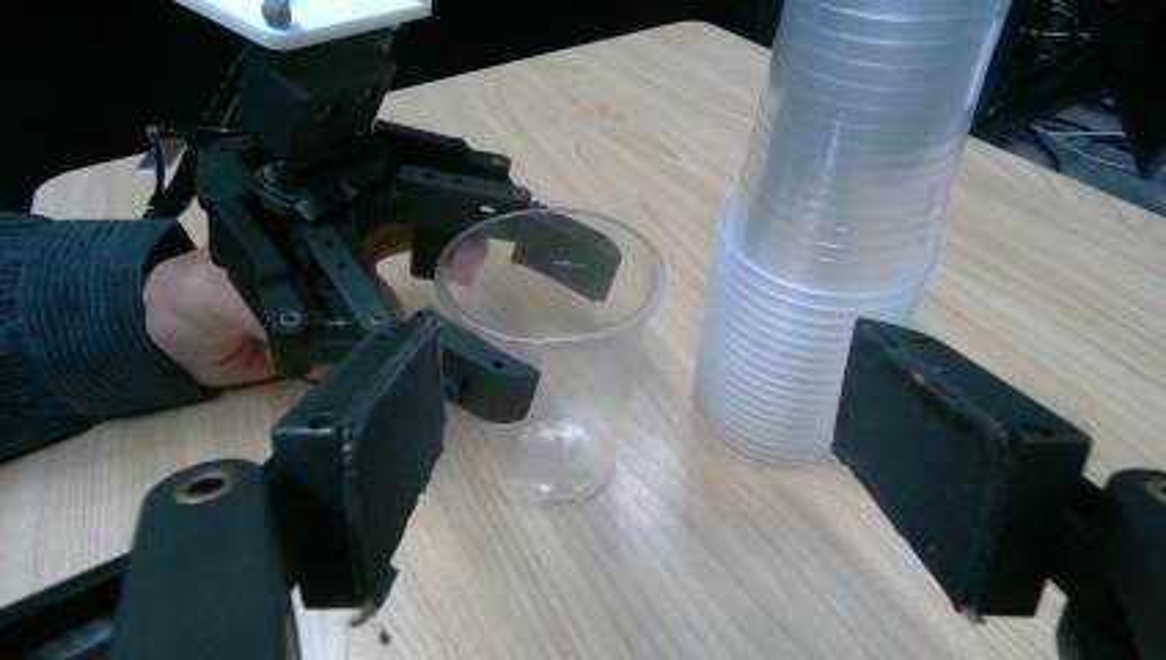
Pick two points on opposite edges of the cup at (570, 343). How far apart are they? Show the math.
True size ≈ 10.4 cm
Edge pixels: (528, 210), (612, 475)
Size in pixels = √((612 − 528)² + (475 − 210)²) = 278 px
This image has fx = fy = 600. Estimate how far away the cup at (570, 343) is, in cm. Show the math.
Distance from the camera = focal length × true size / size in pixels = 600 × 10.4 / 278 = 22.4 cm
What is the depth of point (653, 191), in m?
0.39
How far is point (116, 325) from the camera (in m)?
0.24
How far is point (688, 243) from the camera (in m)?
0.35
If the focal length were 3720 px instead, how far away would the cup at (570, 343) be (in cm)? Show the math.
Distance from the camera = focal length × true size / size in pixels = 3720 × 10.4 / 278 = 139.2 cm
